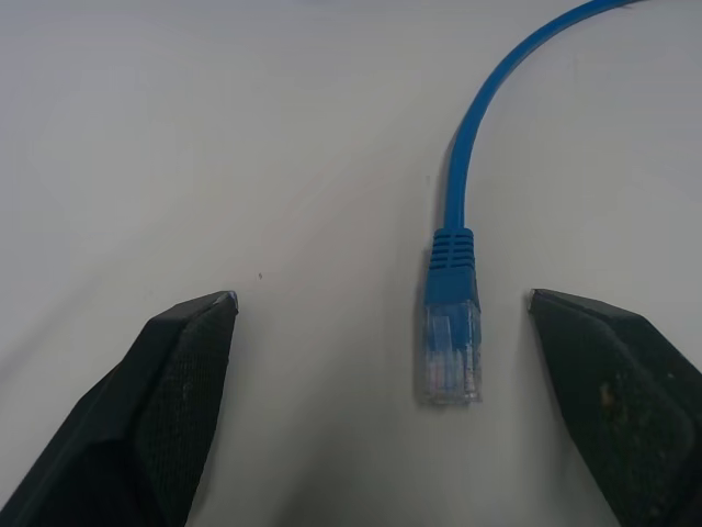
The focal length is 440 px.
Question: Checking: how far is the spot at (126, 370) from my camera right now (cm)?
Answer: The camera is 6.5 cm from the spot at (126, 370).

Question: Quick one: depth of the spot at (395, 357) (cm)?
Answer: 10.6 cm or so.

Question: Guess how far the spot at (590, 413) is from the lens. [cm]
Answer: The depth is 7.6 cm.

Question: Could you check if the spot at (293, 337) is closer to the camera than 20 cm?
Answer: Yes.

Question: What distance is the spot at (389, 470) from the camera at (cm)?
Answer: 9.3 cm from the camera.

